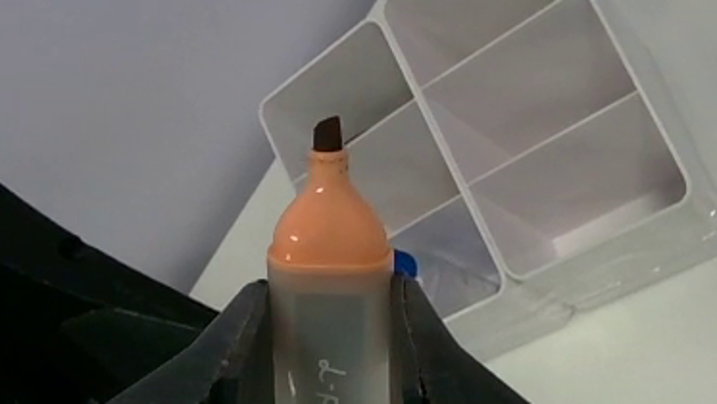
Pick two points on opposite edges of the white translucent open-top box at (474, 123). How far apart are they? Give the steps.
Real span ≈ 19.1 cm
Edge pixels: (386, 1), (602, 301)
Span in the image = √((602 − 386)² + (301 − 1)²) = 370 px
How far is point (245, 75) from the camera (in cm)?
63.1
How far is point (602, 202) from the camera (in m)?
0.406
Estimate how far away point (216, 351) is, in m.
0.106
